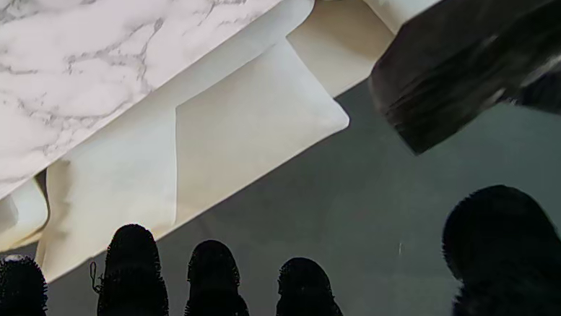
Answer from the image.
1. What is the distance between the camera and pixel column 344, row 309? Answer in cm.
It's about 48.0 cm away.
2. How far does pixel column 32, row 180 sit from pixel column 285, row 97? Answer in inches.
About 13.4 in, straight-line.
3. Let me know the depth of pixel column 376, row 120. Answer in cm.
About 53.5 cm from the camera.
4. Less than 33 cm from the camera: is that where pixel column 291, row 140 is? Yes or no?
No.
